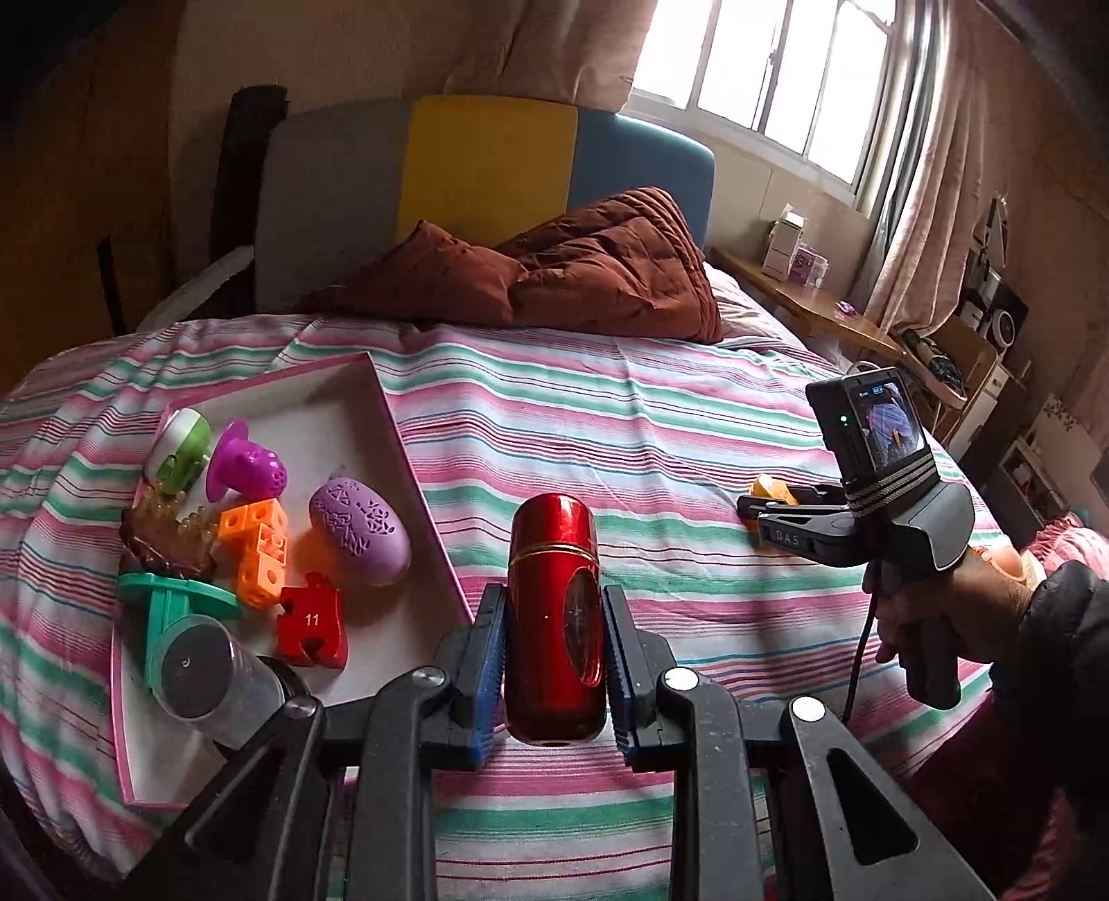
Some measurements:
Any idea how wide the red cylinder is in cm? roughly 2.4 cm
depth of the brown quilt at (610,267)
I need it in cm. roughly 47.2 cm
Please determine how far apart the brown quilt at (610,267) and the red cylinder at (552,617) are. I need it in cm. roughly 48.3 cm
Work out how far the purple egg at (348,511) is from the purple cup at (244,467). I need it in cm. roughly 8.0 cm
